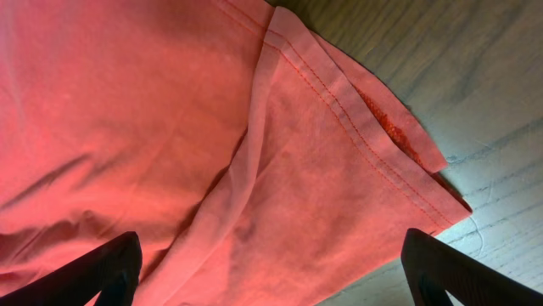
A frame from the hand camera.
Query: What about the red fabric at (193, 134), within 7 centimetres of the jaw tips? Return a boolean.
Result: False
